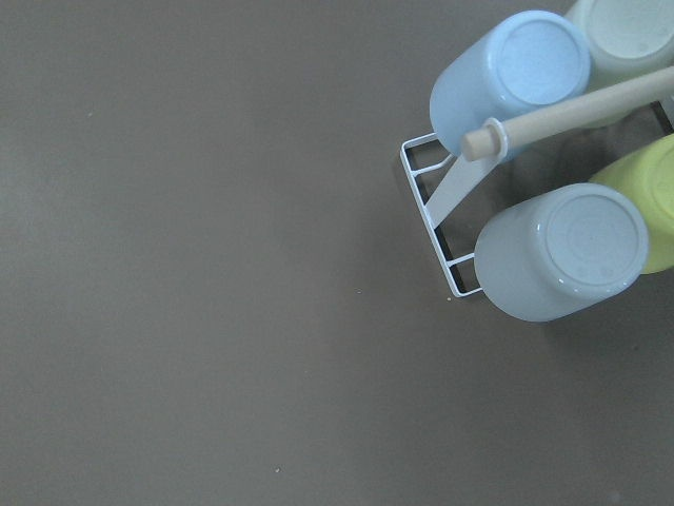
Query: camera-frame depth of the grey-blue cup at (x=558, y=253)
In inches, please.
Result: About 9.3 in.
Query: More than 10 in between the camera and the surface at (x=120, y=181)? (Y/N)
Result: Y.
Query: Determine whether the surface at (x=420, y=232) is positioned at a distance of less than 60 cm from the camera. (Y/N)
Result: Y.
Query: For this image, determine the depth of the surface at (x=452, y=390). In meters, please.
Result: 0.376 m from the camera.
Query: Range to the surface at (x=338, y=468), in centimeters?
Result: Approximately 36.7 cm.
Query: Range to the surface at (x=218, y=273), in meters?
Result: The camera is 0.392 m from the surface at (x=218, y=273).
